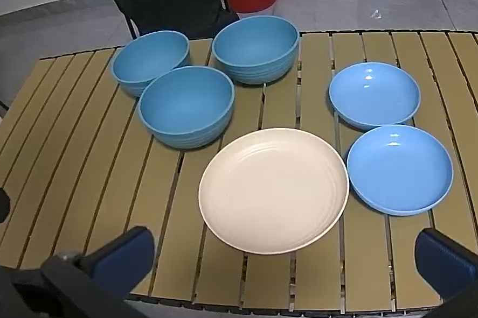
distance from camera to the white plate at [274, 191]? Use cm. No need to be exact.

That's 52 cm.

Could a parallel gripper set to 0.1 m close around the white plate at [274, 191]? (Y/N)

N.

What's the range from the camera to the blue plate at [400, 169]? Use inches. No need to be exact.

20 in or so.

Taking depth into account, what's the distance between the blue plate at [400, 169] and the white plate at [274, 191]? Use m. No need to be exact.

Somewhere around 0.17 m.

